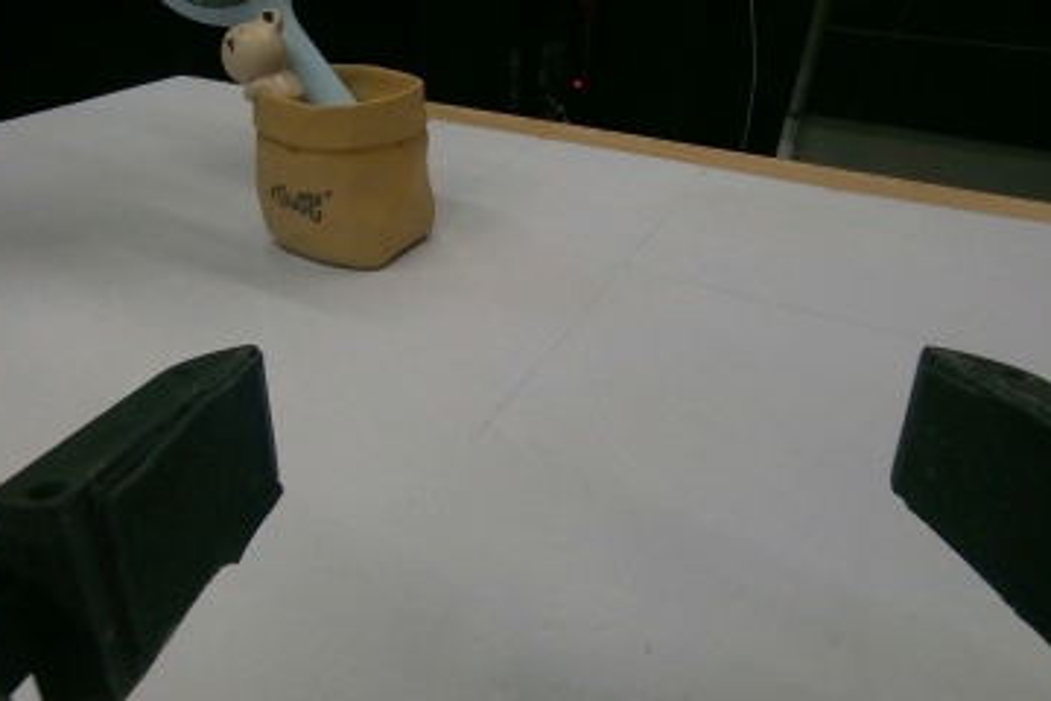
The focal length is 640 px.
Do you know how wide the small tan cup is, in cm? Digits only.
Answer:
7.6
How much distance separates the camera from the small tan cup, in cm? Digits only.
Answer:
28.1
